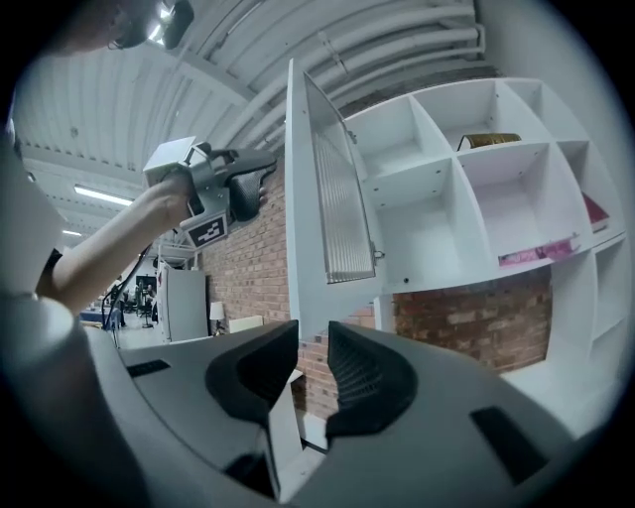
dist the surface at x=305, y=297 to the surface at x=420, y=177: 483mm
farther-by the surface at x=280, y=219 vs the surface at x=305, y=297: 941mm
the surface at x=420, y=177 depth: 373mm
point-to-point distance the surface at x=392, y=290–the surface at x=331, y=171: 297mm
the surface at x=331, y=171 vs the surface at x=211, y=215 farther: the surface at x=331, y=171
